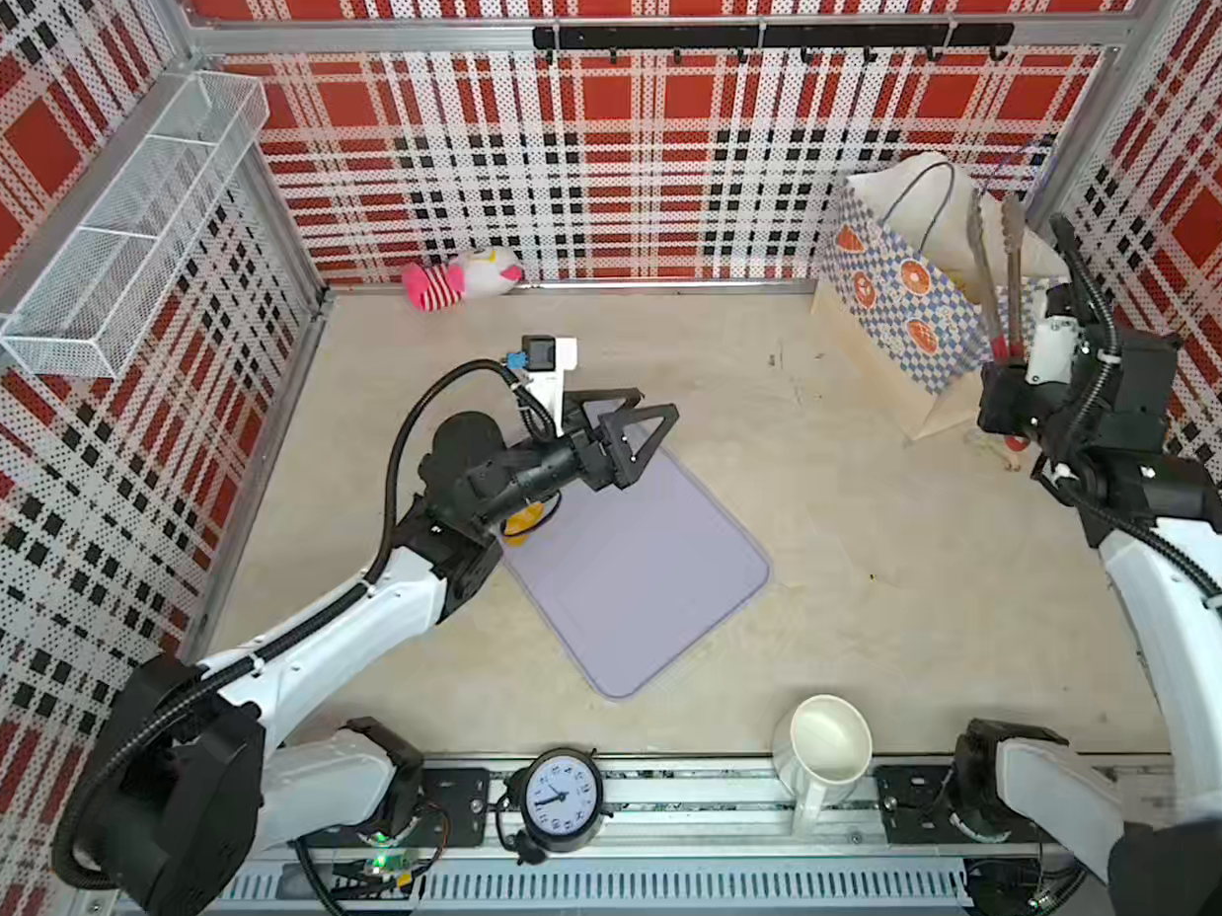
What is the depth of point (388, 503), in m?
0.618
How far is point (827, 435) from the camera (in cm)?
104.1
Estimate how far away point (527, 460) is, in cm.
65.2
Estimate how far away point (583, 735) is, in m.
0.800
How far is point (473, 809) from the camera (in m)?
0.743
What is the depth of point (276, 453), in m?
1.037
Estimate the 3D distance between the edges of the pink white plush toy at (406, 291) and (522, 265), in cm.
18.8
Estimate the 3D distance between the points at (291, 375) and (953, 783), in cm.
106.8
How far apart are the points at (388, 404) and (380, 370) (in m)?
0.077
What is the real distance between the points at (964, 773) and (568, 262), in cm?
91.1
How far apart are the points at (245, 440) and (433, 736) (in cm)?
53.1
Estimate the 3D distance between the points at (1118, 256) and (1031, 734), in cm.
64.4
